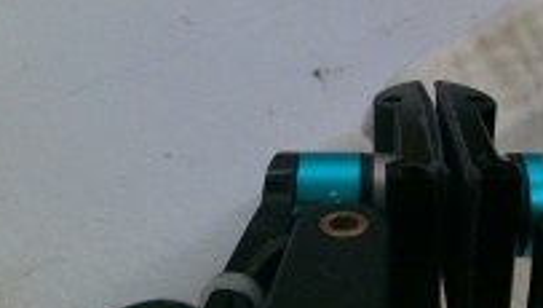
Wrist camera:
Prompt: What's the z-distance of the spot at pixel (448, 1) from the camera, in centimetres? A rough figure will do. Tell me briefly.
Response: That's 26 cm.

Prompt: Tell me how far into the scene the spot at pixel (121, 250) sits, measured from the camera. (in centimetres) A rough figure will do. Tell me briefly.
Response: It's roughly 18 cm from the lens.

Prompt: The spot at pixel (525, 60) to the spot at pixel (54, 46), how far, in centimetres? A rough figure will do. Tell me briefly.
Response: Somewhere around 17 cm.

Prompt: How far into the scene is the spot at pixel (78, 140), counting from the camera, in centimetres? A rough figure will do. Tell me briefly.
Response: Its depth is about 20 cm.

